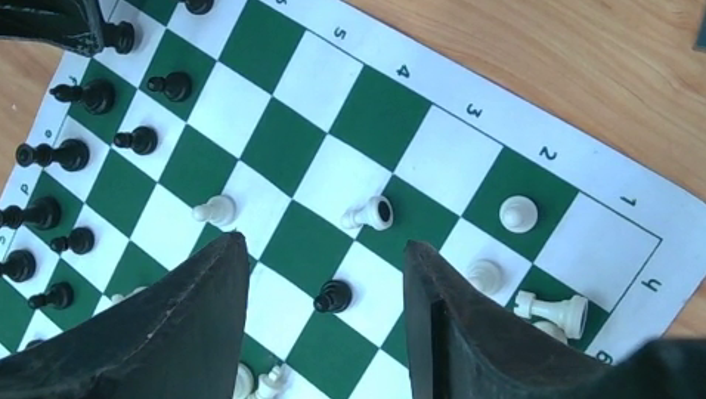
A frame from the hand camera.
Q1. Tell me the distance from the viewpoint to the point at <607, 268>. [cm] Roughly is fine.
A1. 27

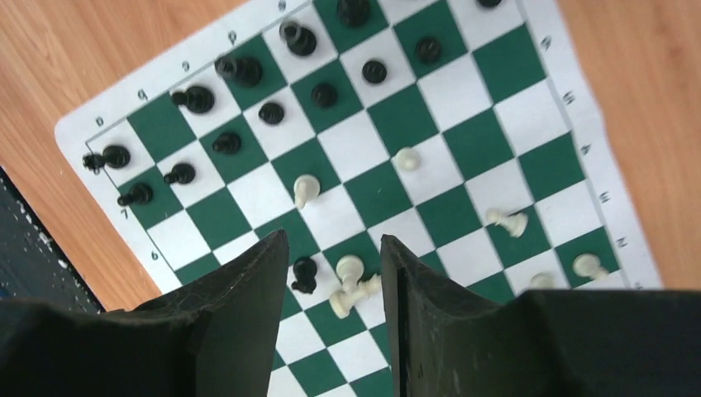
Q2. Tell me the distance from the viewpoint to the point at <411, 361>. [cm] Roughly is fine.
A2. 8

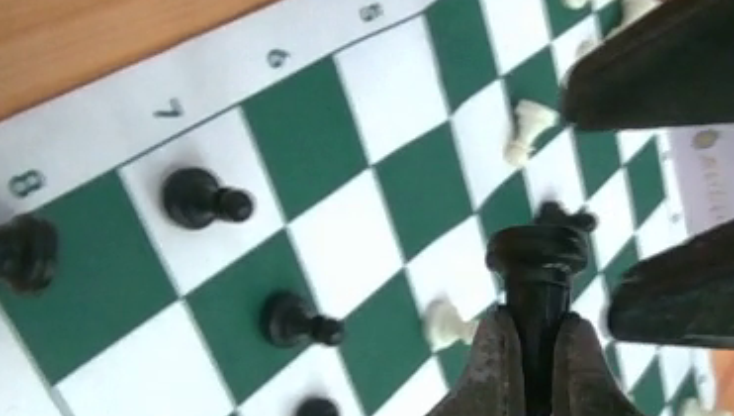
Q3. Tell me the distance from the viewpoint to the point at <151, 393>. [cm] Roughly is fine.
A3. 23

